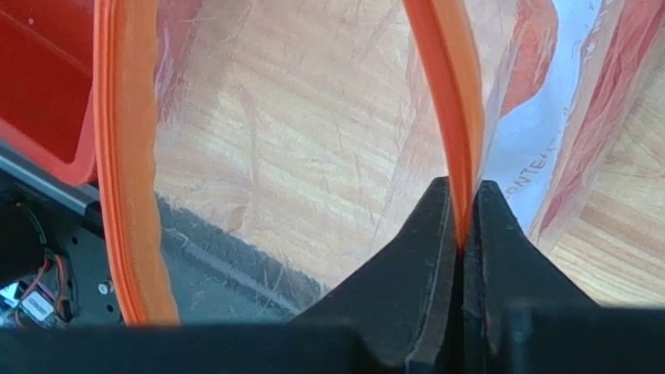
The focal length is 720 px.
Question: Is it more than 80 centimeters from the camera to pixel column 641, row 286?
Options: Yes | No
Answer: No

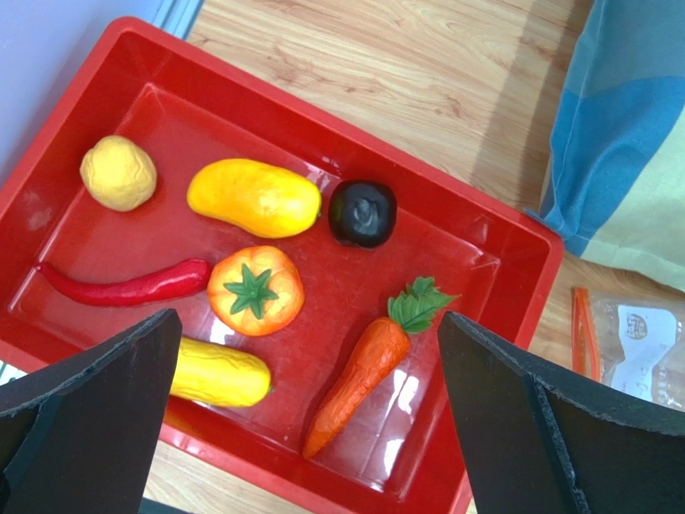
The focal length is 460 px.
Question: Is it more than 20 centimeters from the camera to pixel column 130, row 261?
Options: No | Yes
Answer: Yes

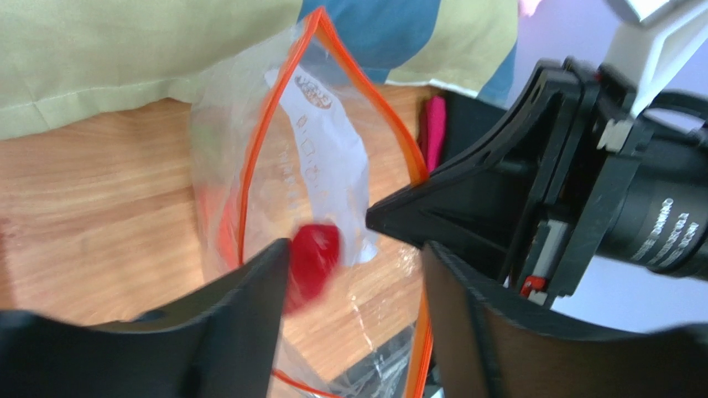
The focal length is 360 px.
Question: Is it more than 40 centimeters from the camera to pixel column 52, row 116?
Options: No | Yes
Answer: No

